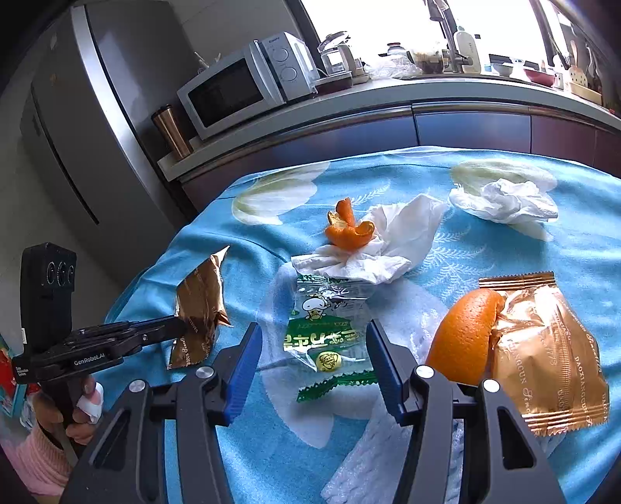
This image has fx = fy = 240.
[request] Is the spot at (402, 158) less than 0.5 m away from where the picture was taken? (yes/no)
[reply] Yes.
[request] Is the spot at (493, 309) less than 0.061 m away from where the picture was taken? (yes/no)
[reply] No.
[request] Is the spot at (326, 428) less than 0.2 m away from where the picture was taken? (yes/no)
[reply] Yes.
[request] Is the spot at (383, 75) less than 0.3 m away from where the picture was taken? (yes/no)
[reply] No.
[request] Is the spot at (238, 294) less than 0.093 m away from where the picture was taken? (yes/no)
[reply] No.
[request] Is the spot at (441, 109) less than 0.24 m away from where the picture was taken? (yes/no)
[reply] No.
